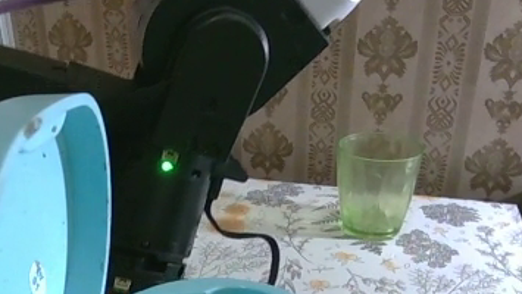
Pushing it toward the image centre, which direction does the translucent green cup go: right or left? left
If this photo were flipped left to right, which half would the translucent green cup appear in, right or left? left
